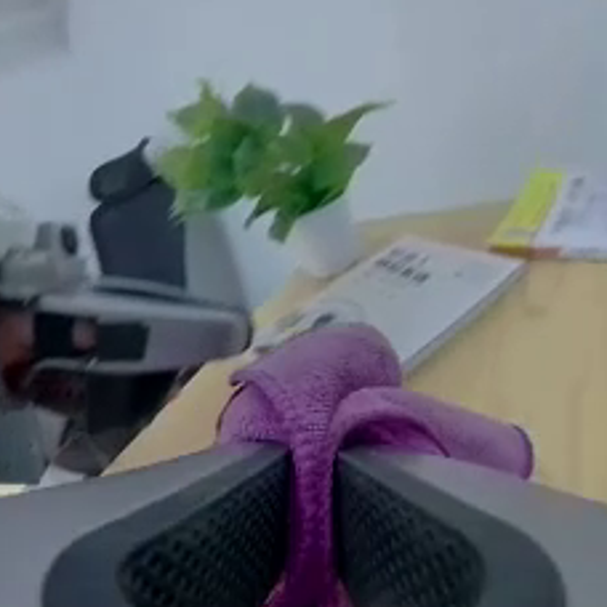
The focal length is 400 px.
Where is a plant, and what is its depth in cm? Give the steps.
Position in the image: (264, 153)
Edges: (165, 149), (349, 175)
Span in pixels = sqrt((349 - 165)^2 + (175 - 149)^2) = 186 px
Physical span ≈ 22.5 cm
Depth = focal length * physical span / span in pixels = 400 * 22.5 / 186 = 48.4 cm
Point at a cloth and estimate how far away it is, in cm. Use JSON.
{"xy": [323, 392], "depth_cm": 10.8}
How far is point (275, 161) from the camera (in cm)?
49.8
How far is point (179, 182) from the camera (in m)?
0.44
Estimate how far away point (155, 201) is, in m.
1.34
